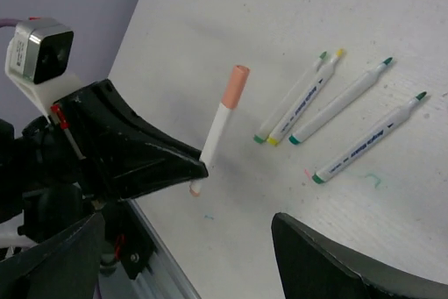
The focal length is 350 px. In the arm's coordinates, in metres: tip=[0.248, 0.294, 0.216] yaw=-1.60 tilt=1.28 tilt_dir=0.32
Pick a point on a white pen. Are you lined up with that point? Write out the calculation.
White pen: at (401, 113)
Spot straight below the gripper: (377, 223)
Error right in the picture ~ 0.033 m
Error up in the picture ~ 0.084 m
Picture right, in the arm's axes = (cos(yaw), sin(yaw)) = (cos(-1.60), sin(-1.60)) = (-0.029, -1.000)
Picture up, in the arm's axes = (-sin(yaw), cos(yaw)) = (1.000, -0.029)
Move = error right * picture right + error up * picture up = 0.033 * (-0.029, -1.000) + 0.084 * (1.000, -0.029) = (0.083, -0.035) m
Goal = tip + move = (0.248, 0.294) + (0.083, -0.035) = (0.331, 0.259) m
Distance to move = sqrt(0.083**2 + (-0.035)**2) = 0.090 m
Lined up (within 0.02 m)? 0.090 >= 0.02, so no
